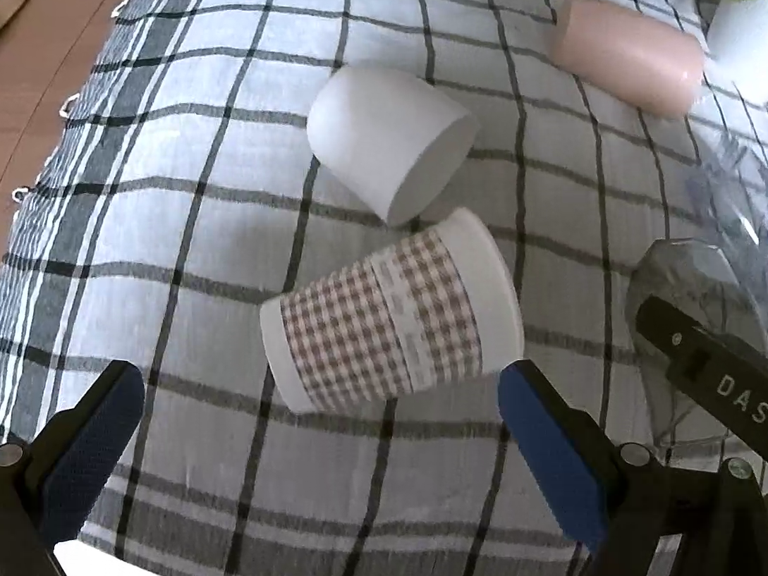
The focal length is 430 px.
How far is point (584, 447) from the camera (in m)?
0.067
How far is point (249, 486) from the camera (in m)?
0.181
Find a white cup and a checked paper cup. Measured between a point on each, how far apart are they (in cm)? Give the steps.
White cup: at (386, 132), depth ≈ 17.9 cm
Checked paper cup: at (422, 314), depth ≈ 14.8 cm
Difference across the image ≈ 7.2 cm
Depth difference = 17.9 - 14.8 = 3.1 cm
Straight-line distance = √(difference across the image² + depth difference²) = √(7.2² + 3.1²) = 7.8 cm
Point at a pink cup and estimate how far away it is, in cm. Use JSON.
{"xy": [633, 56], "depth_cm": 21.5}
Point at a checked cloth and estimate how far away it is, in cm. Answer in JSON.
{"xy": [183, 199], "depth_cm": 23.7}
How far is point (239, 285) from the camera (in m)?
0.219
